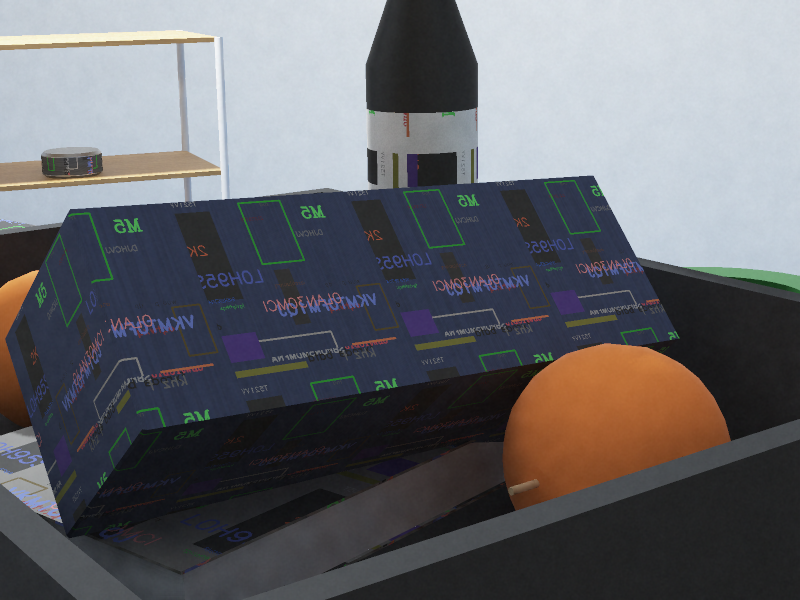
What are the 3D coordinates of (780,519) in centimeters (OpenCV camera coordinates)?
(9.5, 5.5, 33.7)

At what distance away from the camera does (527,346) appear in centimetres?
43.1

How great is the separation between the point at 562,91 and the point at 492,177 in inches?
12.43

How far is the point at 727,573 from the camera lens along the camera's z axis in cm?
32.9

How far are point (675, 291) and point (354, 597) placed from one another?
0.28 meters

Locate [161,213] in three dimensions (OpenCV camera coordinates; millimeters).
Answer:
(-69, -25, 390)

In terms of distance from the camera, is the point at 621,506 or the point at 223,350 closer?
the point at 621,506

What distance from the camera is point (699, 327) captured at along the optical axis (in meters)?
0.51

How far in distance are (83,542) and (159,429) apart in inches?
3.07

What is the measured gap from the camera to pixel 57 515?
419 mm

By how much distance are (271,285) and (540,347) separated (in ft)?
0.31

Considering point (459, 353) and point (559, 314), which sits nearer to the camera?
point (459, 353)

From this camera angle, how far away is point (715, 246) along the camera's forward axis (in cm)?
360.5

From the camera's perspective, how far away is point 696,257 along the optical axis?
3.63m

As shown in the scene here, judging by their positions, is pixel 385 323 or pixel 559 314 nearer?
pixel 385 323

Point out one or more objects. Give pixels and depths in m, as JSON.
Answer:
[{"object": "box", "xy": [307, 333], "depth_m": 0.392}]

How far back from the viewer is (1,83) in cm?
437.4

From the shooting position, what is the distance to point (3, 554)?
290 mm
